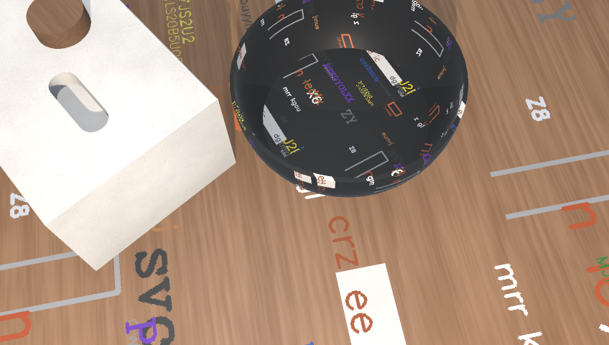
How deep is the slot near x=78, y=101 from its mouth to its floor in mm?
11
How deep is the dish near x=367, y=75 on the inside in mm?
41
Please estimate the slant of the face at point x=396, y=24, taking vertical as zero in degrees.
14
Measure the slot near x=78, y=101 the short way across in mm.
15
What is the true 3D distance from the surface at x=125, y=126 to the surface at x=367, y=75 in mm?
153
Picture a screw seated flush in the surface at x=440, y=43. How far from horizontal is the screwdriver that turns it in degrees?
5
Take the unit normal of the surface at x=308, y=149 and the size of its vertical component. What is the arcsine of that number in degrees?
90
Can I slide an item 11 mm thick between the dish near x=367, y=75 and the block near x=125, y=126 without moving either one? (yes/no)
No
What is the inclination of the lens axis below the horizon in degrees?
64
